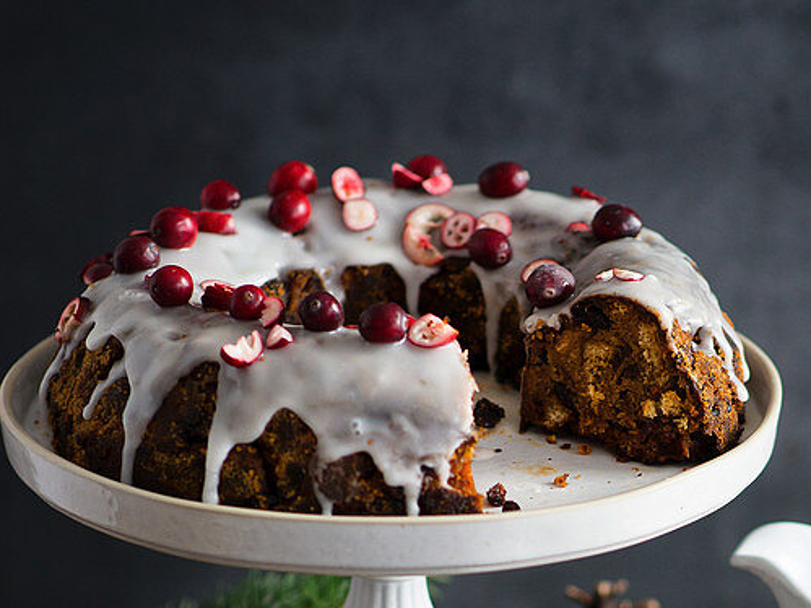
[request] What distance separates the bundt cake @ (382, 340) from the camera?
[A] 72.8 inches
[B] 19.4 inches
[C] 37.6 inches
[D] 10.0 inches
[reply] C
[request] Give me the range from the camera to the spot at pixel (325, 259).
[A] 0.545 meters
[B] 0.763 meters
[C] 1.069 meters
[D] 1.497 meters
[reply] C
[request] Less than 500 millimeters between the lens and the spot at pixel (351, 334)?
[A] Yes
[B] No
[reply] B
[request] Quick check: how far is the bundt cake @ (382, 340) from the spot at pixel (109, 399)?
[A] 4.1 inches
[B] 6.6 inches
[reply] A
